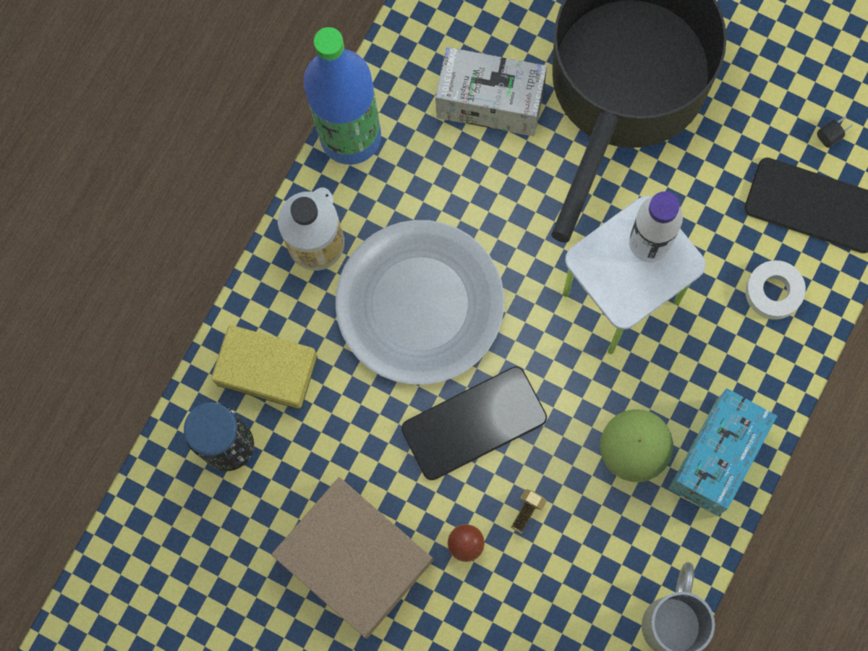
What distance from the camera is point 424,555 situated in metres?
1.80

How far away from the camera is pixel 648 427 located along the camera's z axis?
71.09 inches

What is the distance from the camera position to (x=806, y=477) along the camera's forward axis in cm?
251.2

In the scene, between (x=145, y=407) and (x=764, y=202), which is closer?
(x=764, y=202)

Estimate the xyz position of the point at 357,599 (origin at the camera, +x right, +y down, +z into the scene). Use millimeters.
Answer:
(-86, 307, 1795)

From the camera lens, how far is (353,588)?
5.898 feet

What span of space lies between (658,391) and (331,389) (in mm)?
386

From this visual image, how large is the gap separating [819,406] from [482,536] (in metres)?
0.90

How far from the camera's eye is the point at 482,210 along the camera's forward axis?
194.1 cm

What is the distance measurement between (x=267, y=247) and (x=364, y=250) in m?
0.12

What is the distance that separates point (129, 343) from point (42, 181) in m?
0.32

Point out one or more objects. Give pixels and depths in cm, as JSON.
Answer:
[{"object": "bottle", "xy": [656, 227], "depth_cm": 163.4}, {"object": "sponge", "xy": [265, 367], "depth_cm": 186.7}]

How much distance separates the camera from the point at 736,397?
180.6cm

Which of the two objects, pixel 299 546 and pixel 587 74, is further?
pixel 587 74

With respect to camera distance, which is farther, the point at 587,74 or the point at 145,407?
the point at 145,407

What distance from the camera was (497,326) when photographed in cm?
189.4

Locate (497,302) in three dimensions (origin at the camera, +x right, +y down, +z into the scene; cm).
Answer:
(7.5, -2.7, 190.1)

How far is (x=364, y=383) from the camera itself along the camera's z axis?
1899 mm
